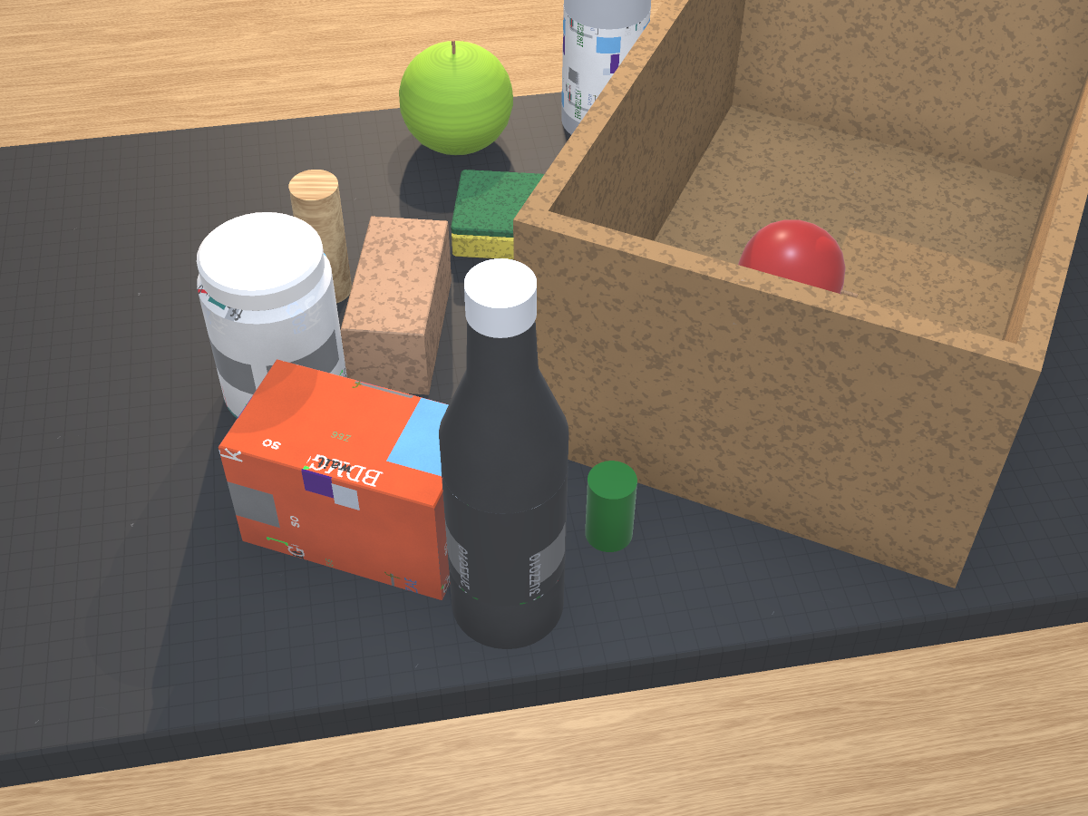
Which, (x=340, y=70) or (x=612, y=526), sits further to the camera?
(x=340, y=70)

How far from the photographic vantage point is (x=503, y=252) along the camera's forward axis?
0.915 metres

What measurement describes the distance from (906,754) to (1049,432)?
0.709 metres

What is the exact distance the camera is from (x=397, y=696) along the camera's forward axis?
0.700 metres

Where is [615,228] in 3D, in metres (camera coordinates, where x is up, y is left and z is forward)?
(0.108, -0.043, 0.825)

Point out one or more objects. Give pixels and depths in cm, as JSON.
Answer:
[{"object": "bottle", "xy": [504, 469], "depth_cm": 61.3}, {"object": "jar", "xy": [267, 301], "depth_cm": 73.8}]

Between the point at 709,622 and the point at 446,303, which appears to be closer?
the point at 709,622

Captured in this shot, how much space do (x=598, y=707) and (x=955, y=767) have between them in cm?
37.3

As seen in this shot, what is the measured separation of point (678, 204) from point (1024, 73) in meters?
0.245

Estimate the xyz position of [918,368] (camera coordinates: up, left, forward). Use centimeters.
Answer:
(1.9, -17.6, 64.8)

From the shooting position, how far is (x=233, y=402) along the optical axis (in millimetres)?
806

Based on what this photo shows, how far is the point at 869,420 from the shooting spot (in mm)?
685

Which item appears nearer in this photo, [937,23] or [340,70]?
[937,23]

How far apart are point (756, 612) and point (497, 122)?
410 millimetres

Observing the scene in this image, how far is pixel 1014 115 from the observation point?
3.108 ft

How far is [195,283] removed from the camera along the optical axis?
2.967 feet

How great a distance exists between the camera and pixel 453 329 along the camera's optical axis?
877mm

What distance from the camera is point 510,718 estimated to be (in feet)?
4.793
